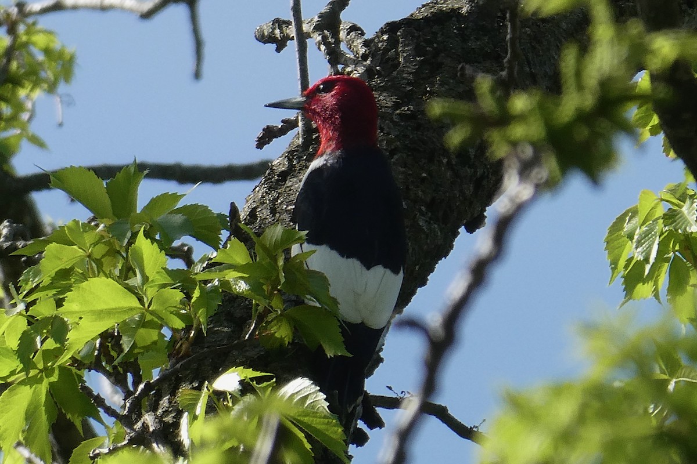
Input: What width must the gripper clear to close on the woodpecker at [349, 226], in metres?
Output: 0.069 metres or so.
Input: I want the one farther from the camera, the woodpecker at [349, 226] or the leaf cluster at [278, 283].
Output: The woodpecker is farther.
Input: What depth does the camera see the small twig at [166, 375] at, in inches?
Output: Looks like 24.5 inches.
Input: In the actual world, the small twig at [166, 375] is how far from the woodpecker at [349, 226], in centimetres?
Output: It's about 24.1 centimetres.
